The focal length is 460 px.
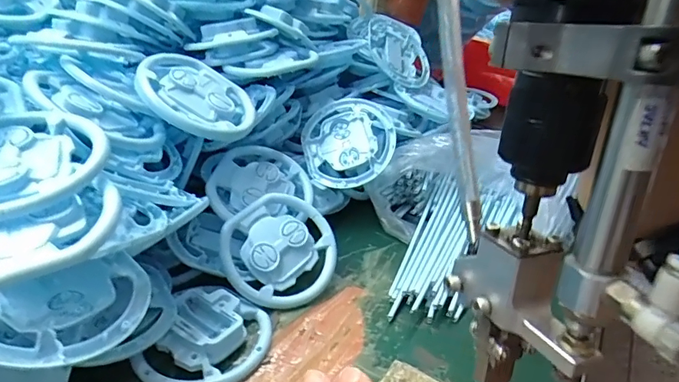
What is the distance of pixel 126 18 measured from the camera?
1.500 ft

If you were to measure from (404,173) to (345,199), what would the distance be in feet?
0.241

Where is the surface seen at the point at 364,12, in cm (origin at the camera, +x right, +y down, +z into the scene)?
(3.4, -25.1, 64.9)

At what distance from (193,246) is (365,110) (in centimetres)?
23.3

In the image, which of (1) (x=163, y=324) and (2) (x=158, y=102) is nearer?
(1) (x=163, y=324)

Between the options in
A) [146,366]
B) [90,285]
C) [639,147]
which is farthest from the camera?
[146,366]

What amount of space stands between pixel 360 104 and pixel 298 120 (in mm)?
85

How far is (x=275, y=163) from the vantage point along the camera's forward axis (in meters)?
0.480

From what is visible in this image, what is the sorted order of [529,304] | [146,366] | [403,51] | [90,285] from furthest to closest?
[403,51]
[146,366]
[90,285]
[529,304]

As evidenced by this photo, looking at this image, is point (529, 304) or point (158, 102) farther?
point (158, 102)

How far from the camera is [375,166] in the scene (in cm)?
48.7

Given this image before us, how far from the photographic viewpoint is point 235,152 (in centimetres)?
46.6

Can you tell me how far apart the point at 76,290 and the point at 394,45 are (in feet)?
1.539

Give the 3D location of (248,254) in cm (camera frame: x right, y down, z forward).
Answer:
(-7.9, 5.5, 39.8)

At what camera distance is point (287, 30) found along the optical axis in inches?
19.60

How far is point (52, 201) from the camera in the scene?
0.815 feet

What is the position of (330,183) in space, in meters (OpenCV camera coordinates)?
(-0.010, -0.008, 0.493)

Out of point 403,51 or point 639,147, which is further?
point 403,51

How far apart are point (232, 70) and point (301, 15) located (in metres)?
0.155

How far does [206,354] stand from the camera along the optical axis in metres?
0.329

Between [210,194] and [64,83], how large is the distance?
14.5 centimetres

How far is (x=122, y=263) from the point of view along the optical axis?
0.950 ft

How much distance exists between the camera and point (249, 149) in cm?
47.0
